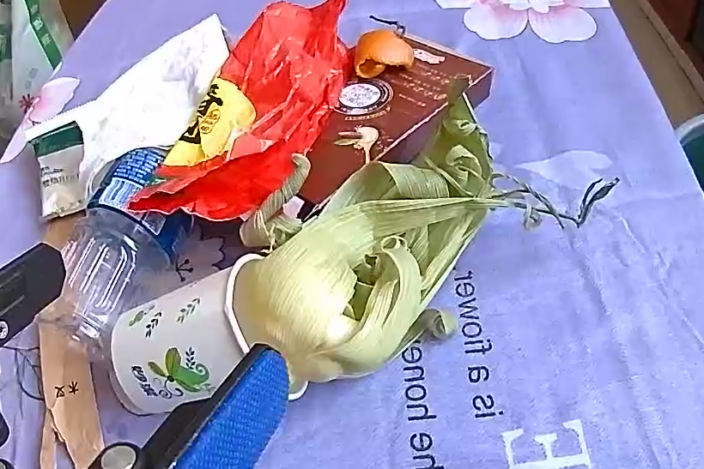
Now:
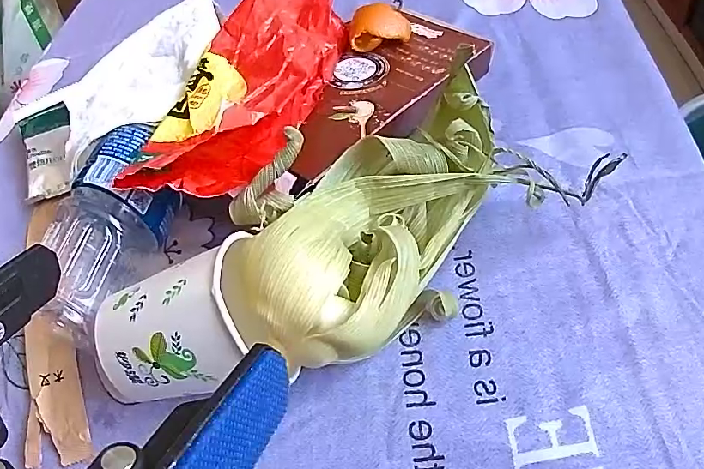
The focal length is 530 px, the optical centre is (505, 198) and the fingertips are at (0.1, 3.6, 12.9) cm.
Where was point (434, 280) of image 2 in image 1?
[435, 300]
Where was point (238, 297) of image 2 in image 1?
[248, 315]
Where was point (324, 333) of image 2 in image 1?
[330, 350]
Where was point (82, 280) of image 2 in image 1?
[99, 297]
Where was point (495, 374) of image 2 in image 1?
[493, 389]
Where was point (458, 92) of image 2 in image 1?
[457, 119]
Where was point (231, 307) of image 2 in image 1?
[242, 325]
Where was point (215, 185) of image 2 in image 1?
[226, 209]
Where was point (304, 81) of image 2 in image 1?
[310, 107]
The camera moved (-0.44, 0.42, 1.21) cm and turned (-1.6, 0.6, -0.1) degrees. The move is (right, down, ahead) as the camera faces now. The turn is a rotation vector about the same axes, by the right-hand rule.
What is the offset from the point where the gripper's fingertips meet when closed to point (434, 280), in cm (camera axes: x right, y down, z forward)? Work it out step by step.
Match in image 1: (435, 300)
Lens distortion: small
Without the rotation = (435, 300) rotated by (1.6, -0.6, 0.1) degrees = (430, 285)
Disparity in y = 285 - 280 = 5 px, too small to triangulate
Depth by eye ≈ 26.2 cm
Right of the camera = (x - centre x) × depth / focal length = (434 - 505) × 26.2 / 530 = -3.5 cm
Down from the camera = (y - centre y) × depth / focal length = (280 - 198) × 26.2 / 530 = 4.1 cm
Offset = (right, down, depth) - fingertips = (-3.5, 4.1, 26.2) - (0.1, 3.6, 12.9) = (-3.6, 0.5, 13.3) cm
Would the fingertips close on that exact spot? no
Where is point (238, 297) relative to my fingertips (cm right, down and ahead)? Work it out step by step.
Match in image 1: (248, 315)
Lens distortion: too large to triangulate
Depth by eye ≈ 17.7 cm
Right of the camera ≈ -10.0 cm
Down from the camera ≈ 3.7 cm
Offset = (right, down, depth) - fingertips = (-10.0, 3.7, 17.7) - (0.1, 3.6, 12.9) = (-10.1, 0.1, 4.8) cm
Would the fingertips close on that exact spot? no
